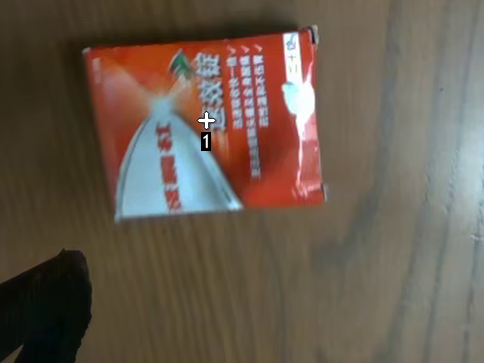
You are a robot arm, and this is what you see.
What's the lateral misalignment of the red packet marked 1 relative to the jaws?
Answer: Left by 1.5 inches.
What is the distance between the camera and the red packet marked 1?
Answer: 6.7 inches.
